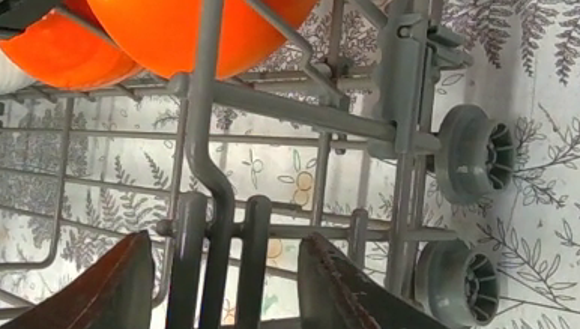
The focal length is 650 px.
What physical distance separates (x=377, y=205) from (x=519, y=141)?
2.50 inches

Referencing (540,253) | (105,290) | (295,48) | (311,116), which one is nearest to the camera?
(105,290)

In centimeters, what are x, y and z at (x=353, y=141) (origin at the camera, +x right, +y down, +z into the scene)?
(2.7, -1.0, 28.7)

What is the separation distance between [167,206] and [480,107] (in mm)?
197

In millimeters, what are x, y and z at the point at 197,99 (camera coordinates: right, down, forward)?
(-19, -13, 129)

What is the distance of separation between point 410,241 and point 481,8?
0.105 meters

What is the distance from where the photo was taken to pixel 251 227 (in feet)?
0.463

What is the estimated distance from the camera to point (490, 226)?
0.251 m

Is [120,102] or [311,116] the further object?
[120,102]

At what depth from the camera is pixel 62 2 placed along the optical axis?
23.9 centimetres

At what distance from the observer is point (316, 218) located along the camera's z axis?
0.959ft

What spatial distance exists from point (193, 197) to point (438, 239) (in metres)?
0.124

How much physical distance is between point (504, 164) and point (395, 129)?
72mm

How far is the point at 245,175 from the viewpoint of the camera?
33.4 cm

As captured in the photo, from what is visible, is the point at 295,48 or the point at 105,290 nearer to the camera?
the point at 105,290

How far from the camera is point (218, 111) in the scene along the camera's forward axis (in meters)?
0.352

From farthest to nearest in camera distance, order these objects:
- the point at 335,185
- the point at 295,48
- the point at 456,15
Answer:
the point at 295,48, the point at 335,185, the point at 456,15

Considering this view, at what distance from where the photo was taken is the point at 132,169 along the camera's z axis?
0.396 metres

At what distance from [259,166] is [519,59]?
13.3 cm

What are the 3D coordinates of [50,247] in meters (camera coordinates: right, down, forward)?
(-0.168, 0.058, 0.441)

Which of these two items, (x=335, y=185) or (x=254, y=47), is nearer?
(x=254, y=47)

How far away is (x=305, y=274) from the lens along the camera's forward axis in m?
0.132

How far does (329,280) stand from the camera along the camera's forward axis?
11.1 centimetres
